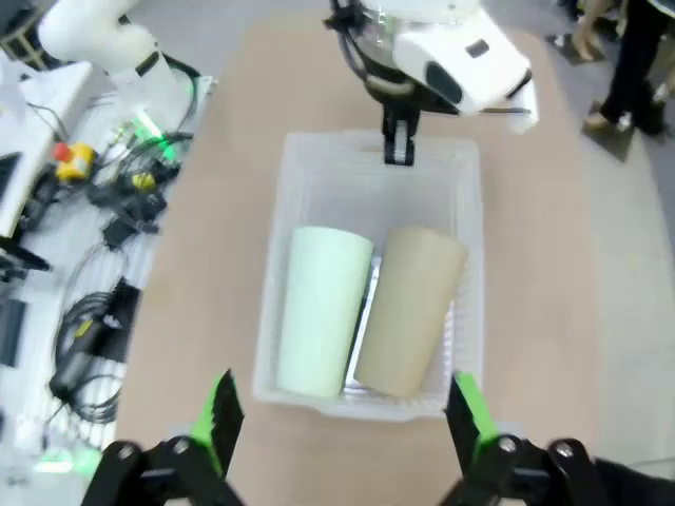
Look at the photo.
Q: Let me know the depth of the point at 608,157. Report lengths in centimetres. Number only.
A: 144.0
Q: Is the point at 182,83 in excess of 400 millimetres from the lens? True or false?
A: true
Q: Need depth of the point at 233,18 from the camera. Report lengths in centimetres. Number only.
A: 200.7
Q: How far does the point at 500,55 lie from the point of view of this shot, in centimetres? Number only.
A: 21.2
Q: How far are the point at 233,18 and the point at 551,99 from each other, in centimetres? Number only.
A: 222.3
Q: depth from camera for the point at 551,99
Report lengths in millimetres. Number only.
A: 515
